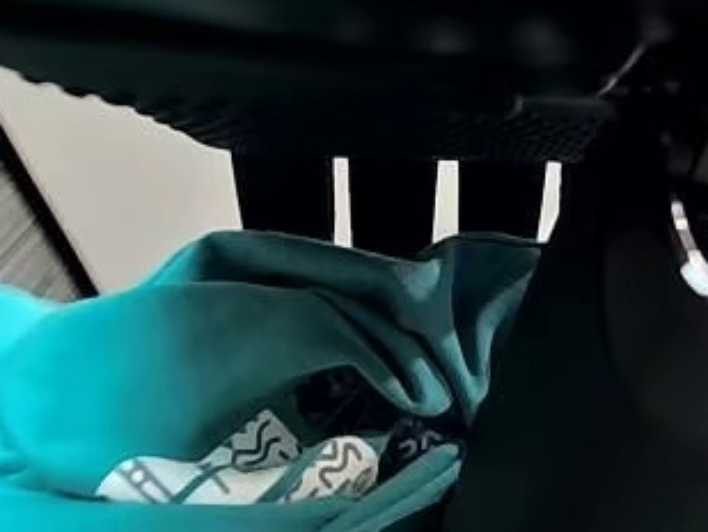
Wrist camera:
i need the depth for the point at <205, 14>
Round it. 6 cm
Can you tell how far the point at <599, 313> is from the camera? Round it. 7 cm
What is the Euclidean distance between the point at <202, 118> and the point at <599, 313>? Round it. 5 cm
depth check: the point at <523, 480> beyond the point at <225, 434>? Reply YES or NO. NO
The point at <638, 402> closer than the point at <202, 118>? Reply YES or NO. YES
In this picture, how far from the camera is the point at <205, 42>? Round it. 7 cm
